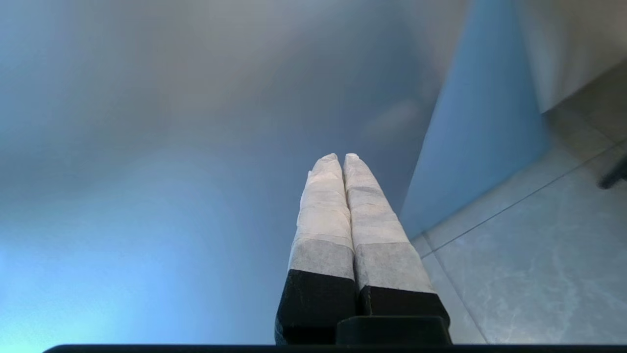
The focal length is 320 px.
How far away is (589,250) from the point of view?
0.86 m

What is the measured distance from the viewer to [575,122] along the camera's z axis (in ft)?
3.23

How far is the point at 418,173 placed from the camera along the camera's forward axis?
79.4 cm

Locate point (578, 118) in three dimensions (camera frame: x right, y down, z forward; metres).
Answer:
(0.842, -0.176, 0.986)

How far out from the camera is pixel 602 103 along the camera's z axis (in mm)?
964

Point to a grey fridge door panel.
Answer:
(195, 122)

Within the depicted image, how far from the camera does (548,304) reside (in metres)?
0.87

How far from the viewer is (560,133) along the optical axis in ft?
3.26

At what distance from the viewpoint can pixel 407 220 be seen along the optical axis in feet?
3.21

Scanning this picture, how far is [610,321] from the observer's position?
0.79 metres

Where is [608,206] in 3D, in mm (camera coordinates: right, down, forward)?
(831, 89, 873)
